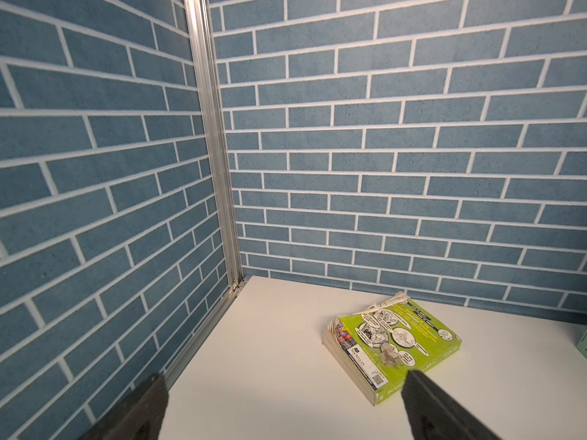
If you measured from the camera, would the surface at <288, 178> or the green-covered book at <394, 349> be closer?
The green-covered book at <394, 349>.
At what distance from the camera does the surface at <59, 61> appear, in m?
About 0.268 metres.
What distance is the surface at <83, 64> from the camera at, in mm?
About 291 millimetres.
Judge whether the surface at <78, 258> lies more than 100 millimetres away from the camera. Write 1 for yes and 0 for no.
1
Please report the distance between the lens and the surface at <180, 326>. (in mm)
About 480 millimetres.
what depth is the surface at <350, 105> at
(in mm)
About 473 millimetres.
